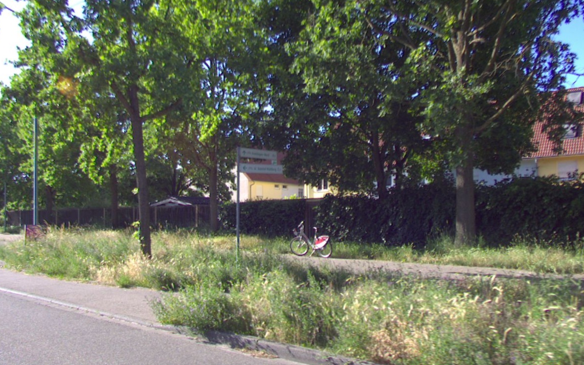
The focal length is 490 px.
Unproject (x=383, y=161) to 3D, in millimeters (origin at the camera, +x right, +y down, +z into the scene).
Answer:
(3983, -855, 22097)

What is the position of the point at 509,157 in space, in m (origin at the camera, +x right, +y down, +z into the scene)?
(7.51, -0.82, 17.84)

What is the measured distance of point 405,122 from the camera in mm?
18661

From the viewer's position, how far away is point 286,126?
19.4m

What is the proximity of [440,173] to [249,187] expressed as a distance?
3373 cm

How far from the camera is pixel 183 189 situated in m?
37.4

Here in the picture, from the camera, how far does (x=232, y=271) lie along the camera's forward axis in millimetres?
9774

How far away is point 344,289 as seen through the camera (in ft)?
32.4

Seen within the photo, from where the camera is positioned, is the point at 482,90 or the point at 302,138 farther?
the point at 302,138

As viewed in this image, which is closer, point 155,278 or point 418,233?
point 155,278

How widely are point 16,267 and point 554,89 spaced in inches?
669

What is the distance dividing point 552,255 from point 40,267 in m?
13.3

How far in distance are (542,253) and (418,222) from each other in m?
4.96

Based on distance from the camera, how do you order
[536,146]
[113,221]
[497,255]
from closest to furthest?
[497,255]
[536,146]
[113,221]

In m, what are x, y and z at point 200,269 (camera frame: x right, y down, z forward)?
(-1.94, 1.79, 10.30)

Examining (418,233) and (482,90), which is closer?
(482,90)

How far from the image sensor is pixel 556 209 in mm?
16836

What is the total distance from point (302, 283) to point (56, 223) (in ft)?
123

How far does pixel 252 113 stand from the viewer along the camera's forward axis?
14425mm

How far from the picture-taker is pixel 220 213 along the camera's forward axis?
26.7 m

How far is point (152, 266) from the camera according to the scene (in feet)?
35.3

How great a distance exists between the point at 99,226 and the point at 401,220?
2377 cm

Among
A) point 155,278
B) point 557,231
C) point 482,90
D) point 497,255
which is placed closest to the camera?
point 155,278
